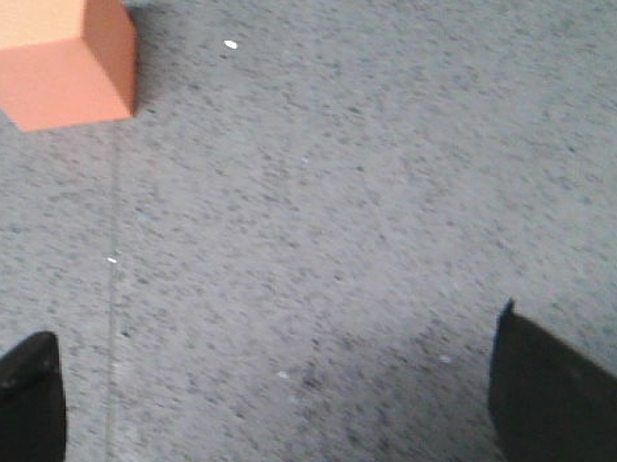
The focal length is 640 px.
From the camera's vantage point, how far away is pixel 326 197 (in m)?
0.302

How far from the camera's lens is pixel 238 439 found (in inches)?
10.23

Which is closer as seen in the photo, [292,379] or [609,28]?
[292,379]

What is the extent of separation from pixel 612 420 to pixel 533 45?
283 millimetres

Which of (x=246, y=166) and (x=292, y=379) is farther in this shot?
(x=246, y=166)

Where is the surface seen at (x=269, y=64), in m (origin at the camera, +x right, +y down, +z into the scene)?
(-0.020, -0.088, 0.337)

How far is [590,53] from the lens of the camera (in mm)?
325

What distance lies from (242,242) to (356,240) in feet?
0.170

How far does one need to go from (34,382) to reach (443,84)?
0.267 meters

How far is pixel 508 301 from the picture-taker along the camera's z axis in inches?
10.81

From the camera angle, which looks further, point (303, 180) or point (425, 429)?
point (303, 180)

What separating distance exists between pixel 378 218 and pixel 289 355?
0.073m

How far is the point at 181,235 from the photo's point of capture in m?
0.298

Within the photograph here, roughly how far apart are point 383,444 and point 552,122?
0.166m

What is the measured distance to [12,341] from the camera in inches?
11.12

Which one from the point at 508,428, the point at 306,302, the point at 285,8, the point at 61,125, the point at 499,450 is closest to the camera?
the point at 508,428

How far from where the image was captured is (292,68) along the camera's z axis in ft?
1.100

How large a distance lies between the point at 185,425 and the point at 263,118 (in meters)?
0.150

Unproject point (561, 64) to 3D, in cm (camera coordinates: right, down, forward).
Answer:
(12.3, -8.1, 32.3)

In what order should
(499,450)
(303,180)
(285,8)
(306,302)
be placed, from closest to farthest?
(499,450) < (306,302) < (303,180) < (285,8)

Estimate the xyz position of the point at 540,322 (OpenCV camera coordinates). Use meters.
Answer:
(0.093, 0.036, 0.271)

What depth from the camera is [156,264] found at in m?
0.293

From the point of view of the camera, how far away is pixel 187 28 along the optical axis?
1.161 ft
